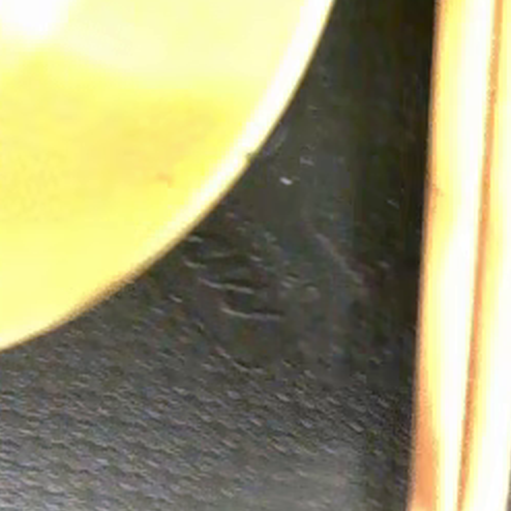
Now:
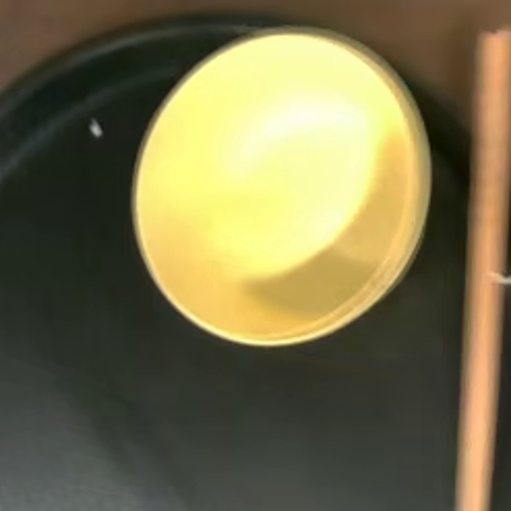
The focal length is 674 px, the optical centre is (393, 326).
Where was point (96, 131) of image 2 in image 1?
out of view
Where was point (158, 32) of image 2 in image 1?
out of view
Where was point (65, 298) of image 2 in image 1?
out of view
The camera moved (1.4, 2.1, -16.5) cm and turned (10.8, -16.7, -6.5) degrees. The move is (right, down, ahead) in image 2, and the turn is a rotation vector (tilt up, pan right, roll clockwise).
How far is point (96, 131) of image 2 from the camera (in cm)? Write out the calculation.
Same point in image 1: out of view, so can't triangulate
Depth ≈ 33.5 cm
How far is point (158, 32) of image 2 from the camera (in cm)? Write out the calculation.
Same point in image 1: out of view, so can't triangulate
Depth ≈ 31.8 cm
